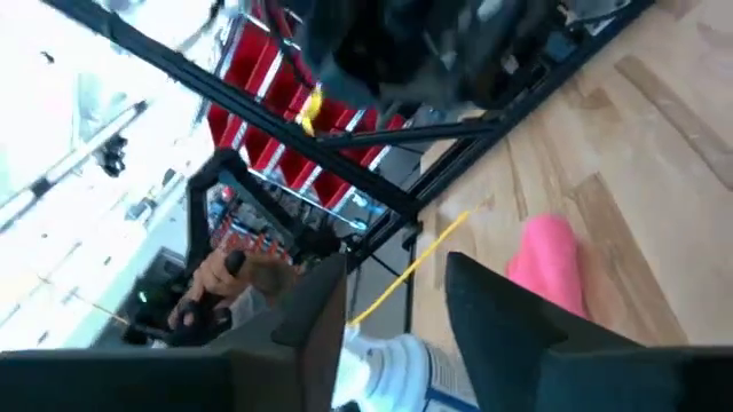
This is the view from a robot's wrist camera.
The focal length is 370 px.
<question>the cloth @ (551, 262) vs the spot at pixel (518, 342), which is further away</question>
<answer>The farther one is the cloth @ (551, 262).</answer>
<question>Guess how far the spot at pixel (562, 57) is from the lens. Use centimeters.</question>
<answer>It's 50.8 centimeters away.</answer>
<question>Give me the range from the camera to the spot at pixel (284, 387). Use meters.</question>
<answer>Roughly 0.049 meters from the viewpoint.</answer>
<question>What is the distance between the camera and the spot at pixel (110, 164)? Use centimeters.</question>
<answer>I'd say 291.7 centimeters.</answer>
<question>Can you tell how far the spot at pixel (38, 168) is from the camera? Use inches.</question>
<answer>102.9 inches.</answer>
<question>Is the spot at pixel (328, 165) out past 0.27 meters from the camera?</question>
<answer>yes</answer>
